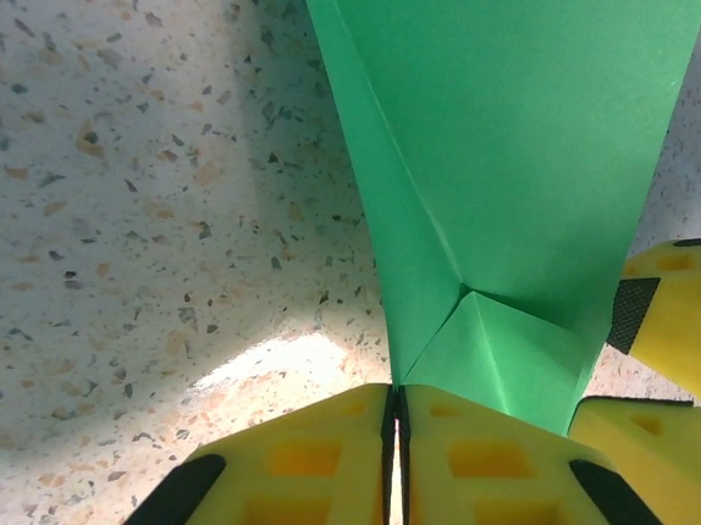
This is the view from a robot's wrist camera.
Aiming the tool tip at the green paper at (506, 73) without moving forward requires 0.022 m right and 0.057 m up.
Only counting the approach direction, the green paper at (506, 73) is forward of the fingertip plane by 0.034 m.
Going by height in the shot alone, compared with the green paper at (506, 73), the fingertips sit lower.
